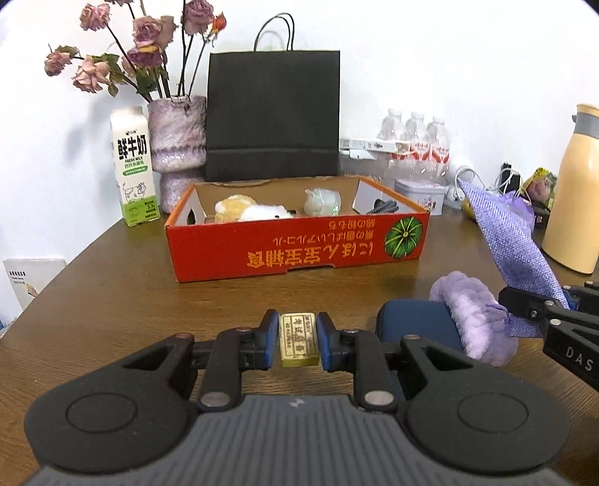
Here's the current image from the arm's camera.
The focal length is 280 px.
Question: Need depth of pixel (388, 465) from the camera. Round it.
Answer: 0.04 metres, roughly.

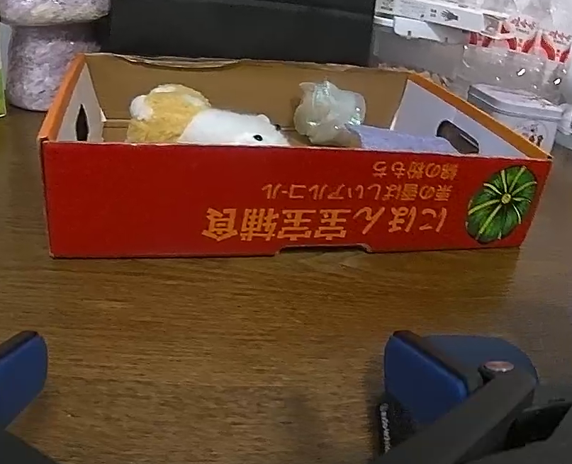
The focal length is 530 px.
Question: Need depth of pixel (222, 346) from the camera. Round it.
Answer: 0.24 metres, roughly.

